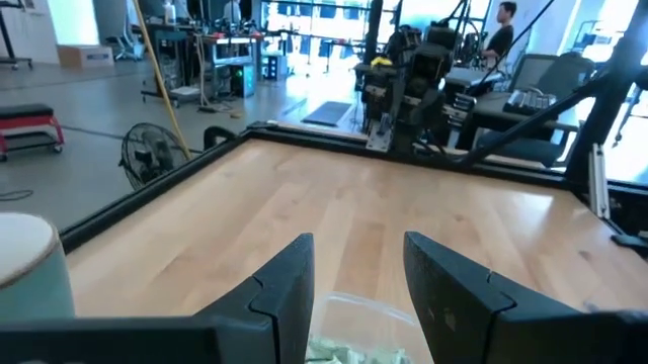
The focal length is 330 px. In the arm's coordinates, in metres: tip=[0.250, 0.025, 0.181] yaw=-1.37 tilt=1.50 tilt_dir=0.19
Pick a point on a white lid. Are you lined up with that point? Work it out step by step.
White lid: at (27, 234)
Where the gripper would land, going straight down: below the image
Error right in the image ≈ -0.206 m
Error up in the image ≈ 0.094 m
Image right, in the arm's axes = (cos(yaw), sin(yaw)) = (cos(-1.37), sin(-1.37)) = (0.199, -0.980)
Image up, in the arm's axes = (-sin(yaw), cos(yaw)) = (0.980, 0.199)
Move = error right × image right + error up × image up = -0.206 × (0.199, -0.980) + 0.094 × (0.980, 0.199) = (0.051, 0.221) m
New position = tip + move = (0.250, 0.025) + (0.051, 0.221) = (0.301, 0.246) m
Length of the move = √(0.051² + 0.221²) = 0.227 m
Lined up (within 0.02 m)? 0.227 ≥ 0.02, so no
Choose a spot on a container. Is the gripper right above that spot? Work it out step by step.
Container: at (356, 322)
Where the gripper would land, going straight down: below the image
Error right in the image ≈ 0.039 m
Error up in the image ≈ 0.152 m
Image right, in the arm's axes = (cos(yaw), sin(yaw)) = (cos(-1.37), sin(-1.37)) = (0.199, -0.980)
Image up, in the arm's axes = (-sin(yaw), cos(yaw)) = (0.980, 0.199)
Move = error right × image right + error up × image up = 0.039 × (0.199, -0.980) + 0.152 × (0.980, 0.199) = (0.157, -0.008) m
New position = tip + move = (0.250, 0.025) + (0.157, -0.008) = (0.407, 0.017) m
Length of the move = √(0.157² + (-0.008)²) = 0.157 m
Lined up (within 0.02 m)? 0.157 ≥ 0.02, so no
